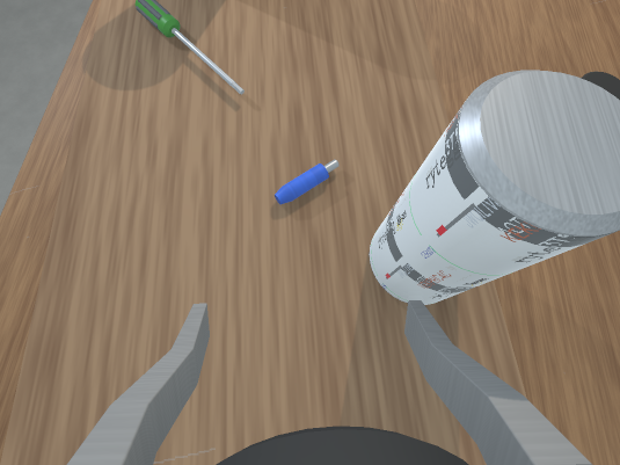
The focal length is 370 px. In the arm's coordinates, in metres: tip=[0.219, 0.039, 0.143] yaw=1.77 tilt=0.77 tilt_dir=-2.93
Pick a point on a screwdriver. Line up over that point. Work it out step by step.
Screwdriver: pixel (172, 30)
Spot straight below the gripper: (301, 331)
Error right in the image: about -0.093 m
Error up in the image: about 0.218 m
Image right, in the arm's axes = (cos(yaw), sin(yaw)) = (cos(1.77), sin(1.77)) = (-0.198, 0.980)
Image up, in the arm's axes = (-sin(yaw), cos(yaw)) = (-0.980, -0.198)
Move = error right * image right + error up * image up = -0.093 * (-0.198, 0.980) + 0.218 * (-0.980, -0.198) = (-0.195, -0.134) m
Target = tip + move = (0.219, 0.039) + (-0.195, -0.134) = (0.024, -0.095) m
Distance to move = sqrt((-0.195)^2 + (-0.134)^2) = 0.237 m
Lined up to begin with (within 0.02 m)? 0.237 >= 0.02, so no
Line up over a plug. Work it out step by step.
Plug: pixel (305, 182)
Spot straight below the gripper: (301, 331)
Error right in the image: about 0.004 m
Error up in the image: about 0.086 m
Image right, in the arm's axes = (cos(yaw), sin(yaw)) = (cos(1.77), sin(1.77)) = (-0.198, 0.980)
Image up, in the arm's axes = (-sin(yaw), cos(yaw)) = (-0.980, -0.198)
Move = error right * image right + error up * image up = 0.004 * (-0.198, 0.980) + 0.086 * (-0.980, -0.198) = (-0.085, -0.013) m
Target = tip + move = (0.219, 0.039) + (-0.085, -0.013) = (0.134, 0.026) m
Distance to move = sqrt((-0.085)^2 + (-0.013)^2) = 0.086 m
Lined up to begin with (within 0.02 m)? 0.086 >= 0.02, so no
